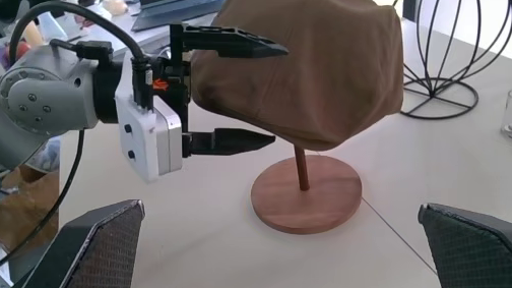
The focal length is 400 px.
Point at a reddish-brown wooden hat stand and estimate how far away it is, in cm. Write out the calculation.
Pixel: (307, 193)
Edges: (256, 179), (356, 209)
Size in the image = √((356 − 256)² + (209 − 179)²) = 104 px
Physical size ≈ 14.4 cm
Depth = focal length × physical size / size in the image = 400 × 14.4 / 104 = 55.4 cm
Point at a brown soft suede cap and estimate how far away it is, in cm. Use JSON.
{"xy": [316, 96], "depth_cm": 33.9}
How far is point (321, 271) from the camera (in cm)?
43.7
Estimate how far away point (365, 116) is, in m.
0.35
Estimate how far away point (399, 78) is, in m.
0.38
